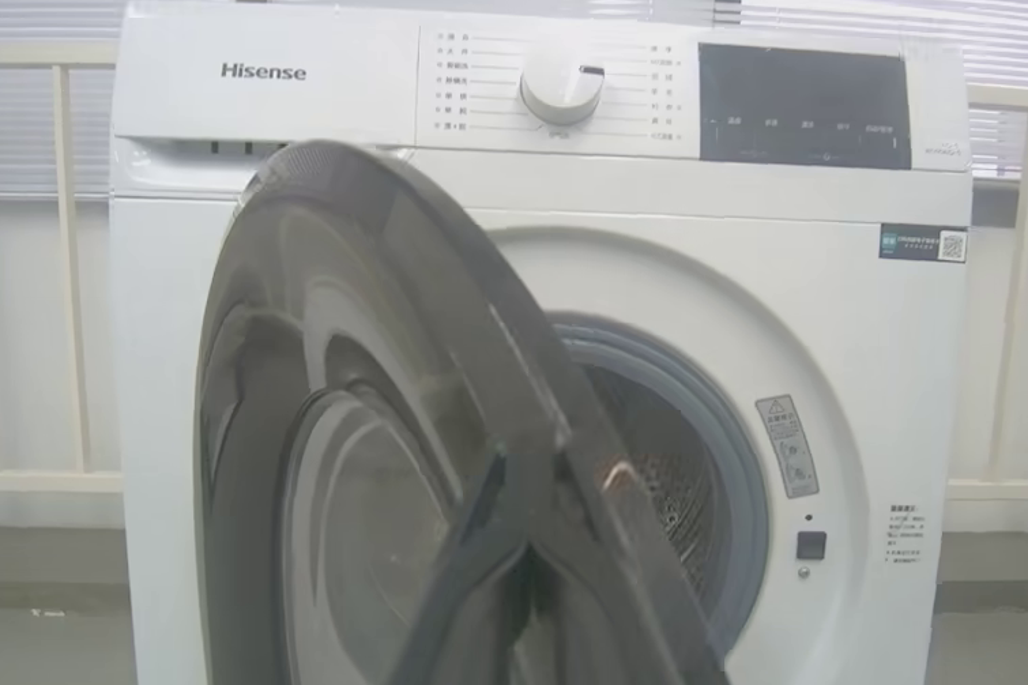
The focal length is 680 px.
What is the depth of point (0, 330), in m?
1.10
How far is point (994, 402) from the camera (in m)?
1.32
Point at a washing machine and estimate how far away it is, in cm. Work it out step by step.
Position in the image: (704, 174)
Opposite edges: (120, 413), (952, 413)
Apparent size = 952 - 120 = 832 px
True size: about 55.3 cm
Distance from the camera = focal length * true size / apparent size = 680 * 55.3 / 832 = 45.2 cm
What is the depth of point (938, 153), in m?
0.44
